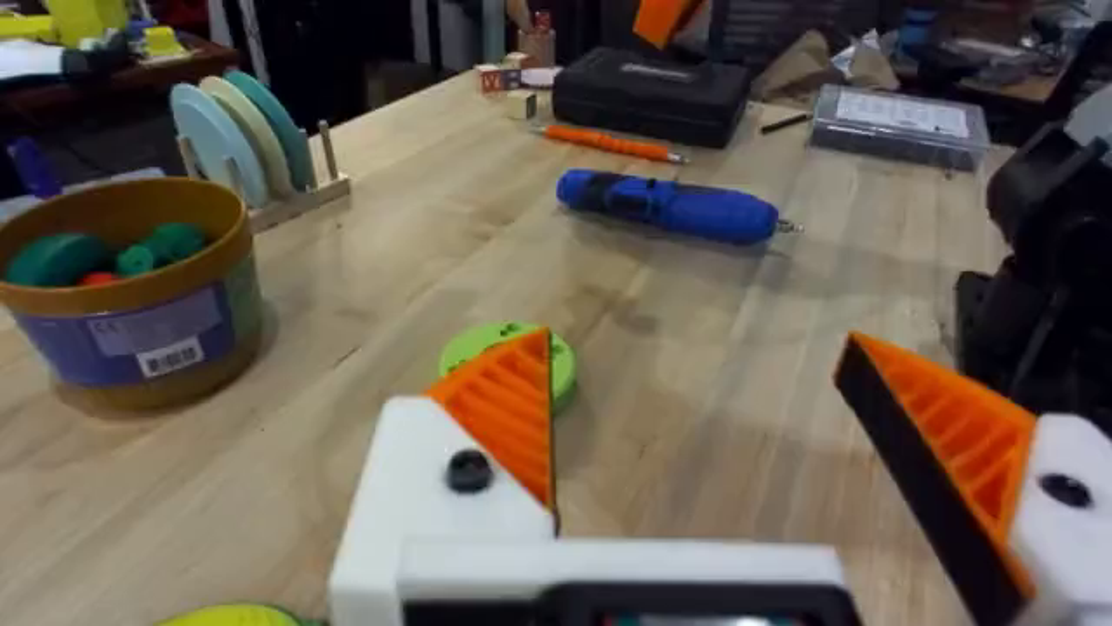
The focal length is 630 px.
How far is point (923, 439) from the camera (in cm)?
15.5
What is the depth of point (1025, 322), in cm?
40.0
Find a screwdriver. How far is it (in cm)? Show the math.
Pixel: (669, 206)
Opposite edges: (557, 187), (776, 224)
Apparent span = √((776 - 557)² + (224 - 187)²) = 222 px
Physical span ≈ 20.8 cm
Distance from the camera = focal length × physical span / apparent span = 630 × 20.8 / 222 = 59.0 cm
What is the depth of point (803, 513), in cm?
34.5
